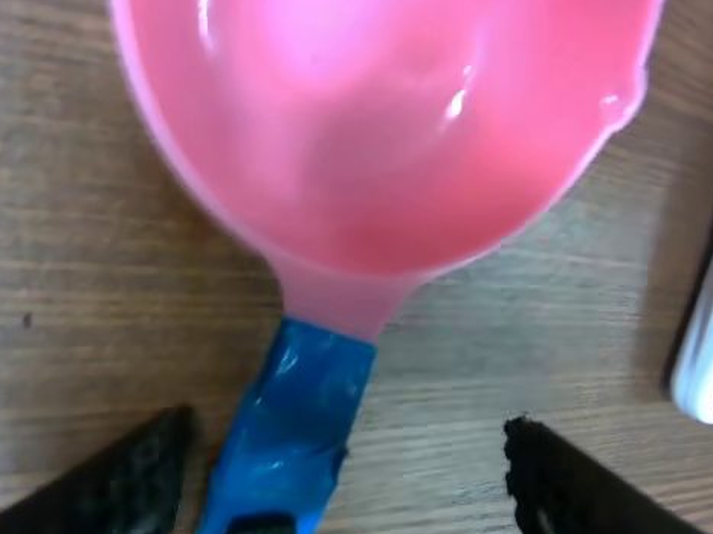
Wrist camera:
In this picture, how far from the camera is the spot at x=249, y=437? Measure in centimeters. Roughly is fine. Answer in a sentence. The spot at x=249, y=437 sits about 8 cm away.
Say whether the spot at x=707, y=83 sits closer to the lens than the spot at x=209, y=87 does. no
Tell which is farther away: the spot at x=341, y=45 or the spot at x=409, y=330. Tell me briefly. Farther: the spot at x=409, y=330
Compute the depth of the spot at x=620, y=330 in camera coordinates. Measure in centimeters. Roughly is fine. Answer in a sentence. That's 15 cm.
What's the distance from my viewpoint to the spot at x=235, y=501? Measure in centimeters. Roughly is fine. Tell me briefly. 9 cm.
